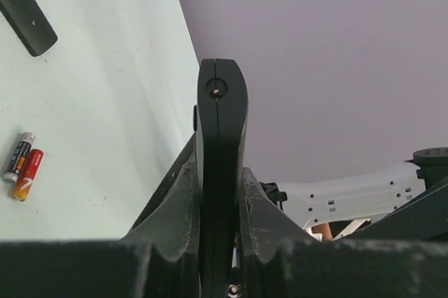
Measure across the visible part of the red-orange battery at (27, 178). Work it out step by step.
Actual span ≈ 4.3 cm
Opposite edges: (18, 199), (40, 149)
Span in pixels = sqrt((40 - 18)^2 + (199 - 149)^2) = 55 px
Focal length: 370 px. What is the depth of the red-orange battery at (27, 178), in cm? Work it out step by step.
Depth = focal length * actual span / span in pixels = 370 * 4.3 / 55 = 28.9 cm
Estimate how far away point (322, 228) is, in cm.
50.7
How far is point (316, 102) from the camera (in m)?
0.772
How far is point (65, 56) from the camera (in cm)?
36.4
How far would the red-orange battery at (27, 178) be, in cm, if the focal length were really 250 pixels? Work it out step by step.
Depth = focal length * actual span / span in pixels = 250 * 4.3 / 55 = 19.5 cm
